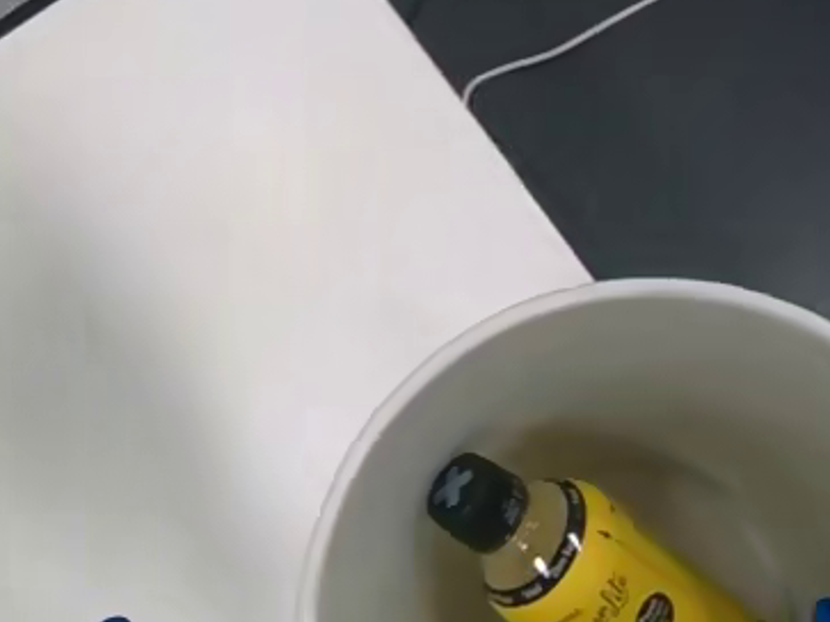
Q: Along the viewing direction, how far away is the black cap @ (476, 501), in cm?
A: Maybe 32.7 cm.
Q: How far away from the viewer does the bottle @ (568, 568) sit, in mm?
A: The depth is 331 mm.
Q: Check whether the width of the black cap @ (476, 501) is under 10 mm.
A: Nope
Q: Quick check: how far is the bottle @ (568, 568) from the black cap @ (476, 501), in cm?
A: Straight line: 4.2 cm.
